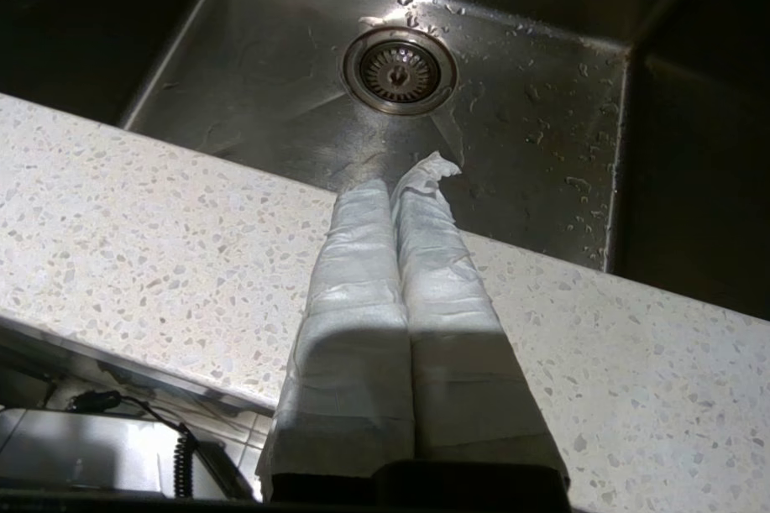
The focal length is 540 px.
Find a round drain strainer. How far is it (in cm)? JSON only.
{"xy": [396, 64], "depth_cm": 59.8}
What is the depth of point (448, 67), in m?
0.598
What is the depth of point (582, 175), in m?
0.541
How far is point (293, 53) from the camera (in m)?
0.599
